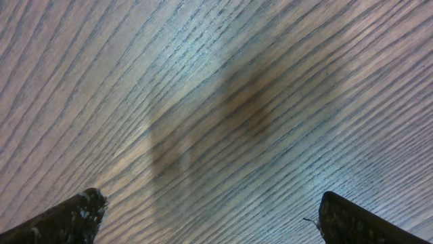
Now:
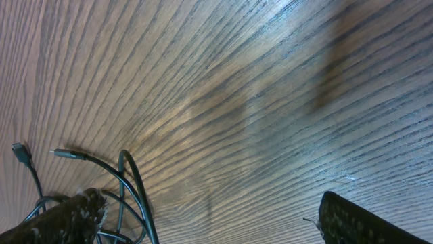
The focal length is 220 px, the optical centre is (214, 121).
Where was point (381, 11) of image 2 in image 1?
[232, 113]
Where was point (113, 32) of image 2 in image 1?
[17, 125]
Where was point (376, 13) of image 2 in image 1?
[229, 114]
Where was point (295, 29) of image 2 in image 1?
[179, 124]
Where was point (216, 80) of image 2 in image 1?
[122, 165]
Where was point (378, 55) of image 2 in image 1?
[238, 141]
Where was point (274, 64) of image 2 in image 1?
[168, 149]
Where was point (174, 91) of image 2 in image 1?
[83, 176]
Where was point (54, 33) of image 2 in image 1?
out of view
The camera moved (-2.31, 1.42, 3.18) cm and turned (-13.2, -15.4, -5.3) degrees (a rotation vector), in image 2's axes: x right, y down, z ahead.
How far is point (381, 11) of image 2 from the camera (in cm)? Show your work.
In image 1: (232, 113)
Lens distortion: small
Corrected for the turn = (232, 113) rotated by (13.2, 15.4, 5.3) degrees = (300, 63)
Shift in x = 300 - 381 = -81 px
Pixels from centre = 300 - 214 = 86 px
Depth = (focal length · move right - pixels from centre · move ahead) / shift = (220 · (-2.31) - 86 · 3.18) / (-81) = (-508.2 - 273.48) / (-81) = -781.68 / (-81) = 9.7 cm
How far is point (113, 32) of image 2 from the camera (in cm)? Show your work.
In image 1: (17, 125)
Lens distortion: small
Corrected for the turn = (17, 125) rotated by (13.2, 15.4, 5.3) degrees = (103, 64)
Shift in y = 64 - 32 = 32 px
Pixels from centre = 64 - 121 = -57 px
Depth = (focal length · move down - pixels from centre · move ahead) / shift = (220 · 1.42 - (-57) · 3.18) / 32 = (312.4 - (-181.26)) / 32 = 493.66 / 32 = 15.4 cm
